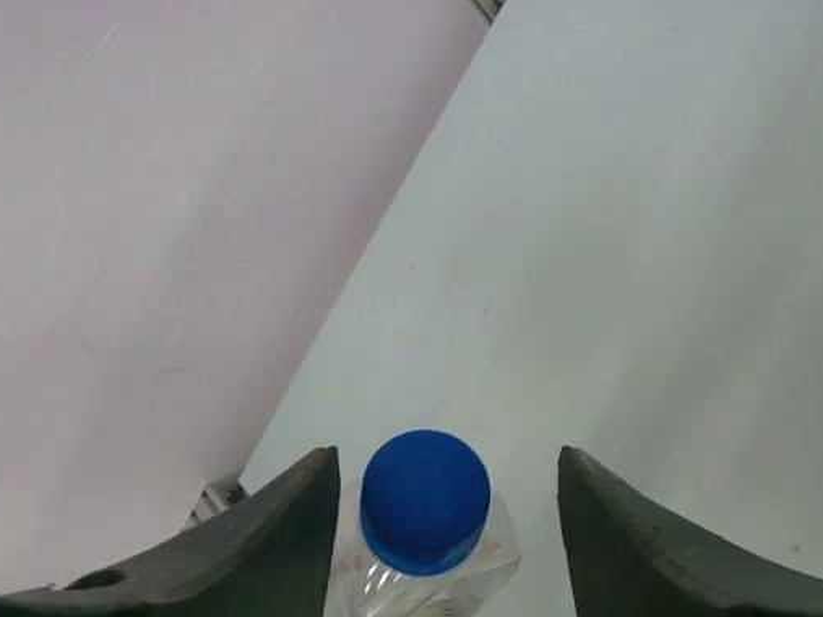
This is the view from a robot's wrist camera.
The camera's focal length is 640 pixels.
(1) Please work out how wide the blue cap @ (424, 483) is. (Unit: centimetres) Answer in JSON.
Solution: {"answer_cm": 2.8}
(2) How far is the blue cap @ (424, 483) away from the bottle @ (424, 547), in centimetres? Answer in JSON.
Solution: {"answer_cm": 1.5}
